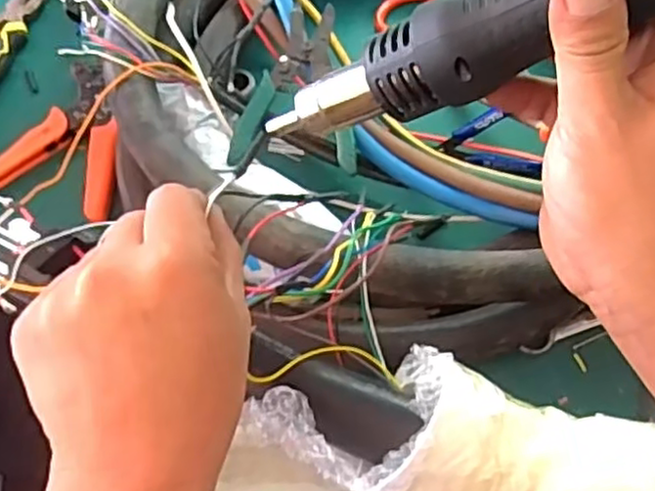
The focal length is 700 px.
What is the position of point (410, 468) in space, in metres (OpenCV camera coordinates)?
(0.039, 0.102, 0.317)

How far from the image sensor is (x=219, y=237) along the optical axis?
30.5cm

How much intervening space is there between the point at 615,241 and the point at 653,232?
1.3cm

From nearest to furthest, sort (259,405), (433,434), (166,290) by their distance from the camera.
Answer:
(166,290)
(433,434)
(259,405)

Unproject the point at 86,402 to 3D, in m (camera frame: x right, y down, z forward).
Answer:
(-0.080, 0.053, 0.255)

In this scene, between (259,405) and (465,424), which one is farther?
(259,405)

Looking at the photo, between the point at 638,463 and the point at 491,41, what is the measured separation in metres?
0.216

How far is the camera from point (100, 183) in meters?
0.672

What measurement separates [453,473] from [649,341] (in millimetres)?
121

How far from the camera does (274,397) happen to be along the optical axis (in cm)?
36.1

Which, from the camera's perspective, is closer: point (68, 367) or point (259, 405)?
point (68, 367)

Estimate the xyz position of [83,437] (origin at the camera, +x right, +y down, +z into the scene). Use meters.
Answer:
(-0.081, 0.066, 0.257)

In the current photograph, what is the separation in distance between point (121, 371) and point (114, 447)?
2.6 centimetres

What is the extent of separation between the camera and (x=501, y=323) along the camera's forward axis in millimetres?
530

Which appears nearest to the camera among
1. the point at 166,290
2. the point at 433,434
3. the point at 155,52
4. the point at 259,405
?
the point at 166,290

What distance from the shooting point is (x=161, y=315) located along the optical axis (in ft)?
0.819

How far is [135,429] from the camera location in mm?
251

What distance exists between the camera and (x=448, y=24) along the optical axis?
0.251m

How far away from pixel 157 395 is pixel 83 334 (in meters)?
0.032

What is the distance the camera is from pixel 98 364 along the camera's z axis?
251 mm

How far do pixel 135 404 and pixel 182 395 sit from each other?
15 millimetres

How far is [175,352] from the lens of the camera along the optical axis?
0.826ft

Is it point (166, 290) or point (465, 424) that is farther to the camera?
point (465, 424)
